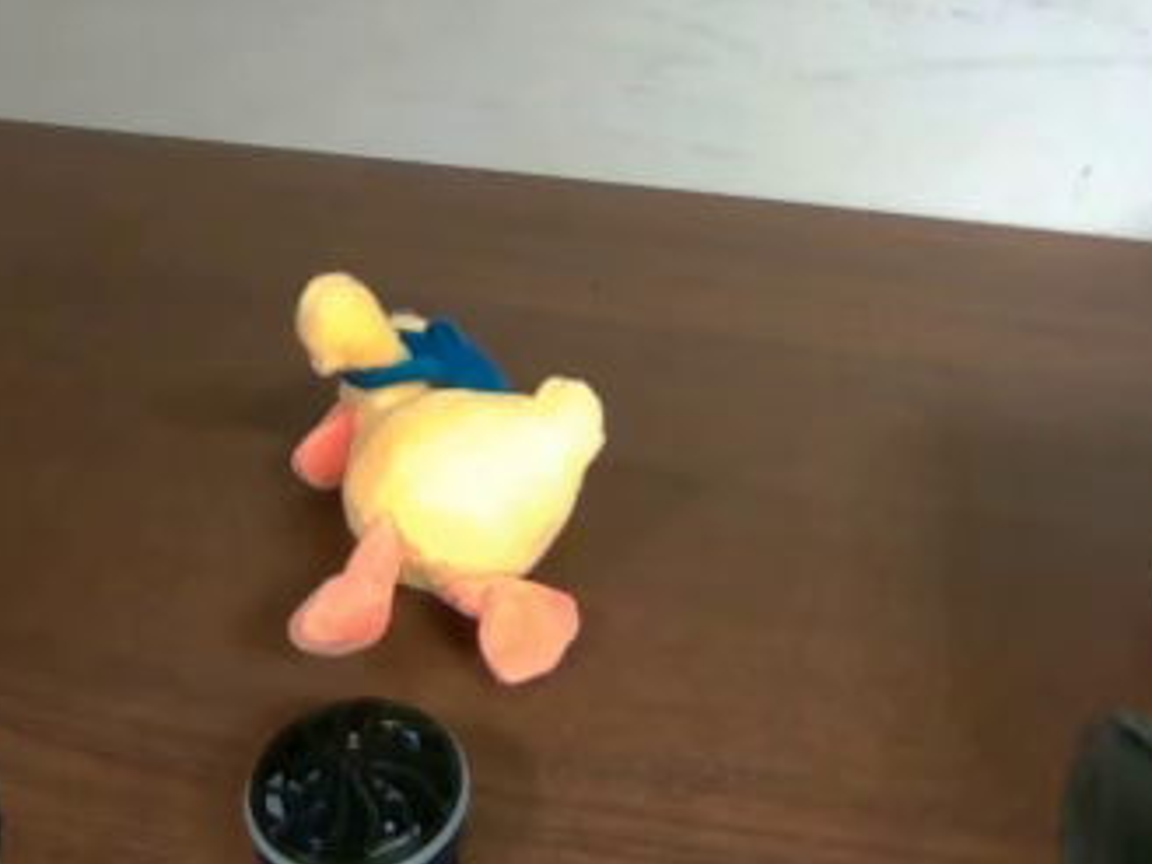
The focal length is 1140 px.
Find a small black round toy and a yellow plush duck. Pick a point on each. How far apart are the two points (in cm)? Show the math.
Small black round toy: pixel (358, 795), depth ≈ 25.9 cm
Yellow plush duck: pixel (449, 456), depth ≈ 32.3 cm
Difference in the image plane ≈ 7.5 cm
Depth difference = 32.3 - 25.9 = 6.4 cm
Total distance = √(difference in the image plane² + depth difference²) = √(7.5² + 6.4²) = 9.9 cm
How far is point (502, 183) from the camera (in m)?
0.616
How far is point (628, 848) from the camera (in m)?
0.279
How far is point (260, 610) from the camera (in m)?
0.344
